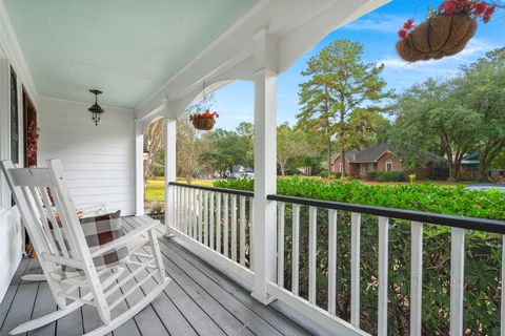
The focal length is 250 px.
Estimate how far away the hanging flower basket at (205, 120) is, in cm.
298.2
